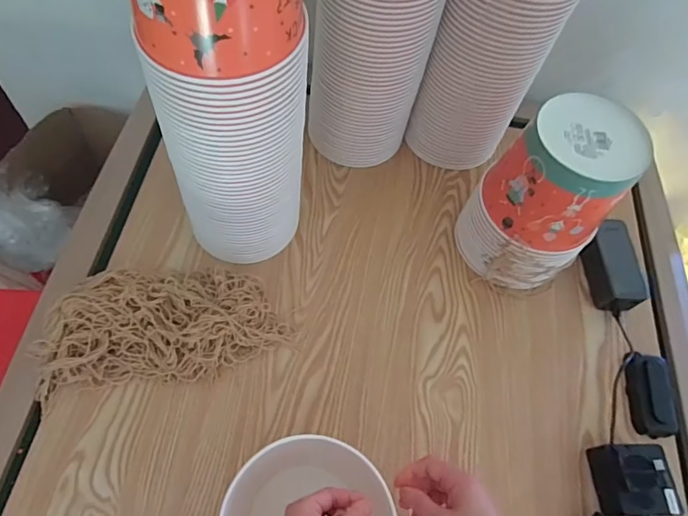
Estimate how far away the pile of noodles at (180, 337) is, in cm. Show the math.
Endpoints: (41, 368), (292, 331)
Physical size ≈ 33.4 cm
Size in the image = √((292 - 41)² + (368 - 331)²) = 254 px
Focal length ≈ 480 px
Depth = focal length · physical size / size in the image = 480 · 33.4 / 254 = 63.1 cm
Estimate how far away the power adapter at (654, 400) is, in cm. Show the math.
Endpoints: (641, 353), (654, 439)
Physical size ≈ 11.5 cm
Size in the image = √((654 - 641)² + (439 - 353)²) = 87 px
Depth = focal length · physical size / size in the image = 480 · 11.5 / 87 = 63.4 cm
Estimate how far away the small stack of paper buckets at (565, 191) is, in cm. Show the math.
Endpoints: (619, 104), (482, 277)
Physical size ≈ 29.5 cm
Size in the image = √((619 - 482)² + (277 - 104)²) = 221 px
Depth = focal length · physical size / size in the image = 480 · 29.5 / 221 = 64.1 cm
